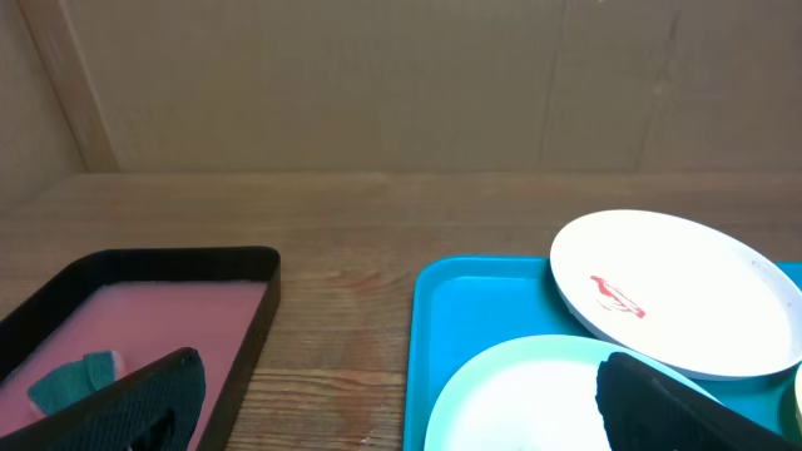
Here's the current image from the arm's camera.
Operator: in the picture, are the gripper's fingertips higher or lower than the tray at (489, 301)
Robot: lower
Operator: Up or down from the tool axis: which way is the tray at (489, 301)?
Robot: down
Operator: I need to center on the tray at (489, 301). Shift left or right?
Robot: right
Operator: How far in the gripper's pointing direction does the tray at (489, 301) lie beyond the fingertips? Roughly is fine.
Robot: 22 cm
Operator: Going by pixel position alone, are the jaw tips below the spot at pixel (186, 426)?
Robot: no
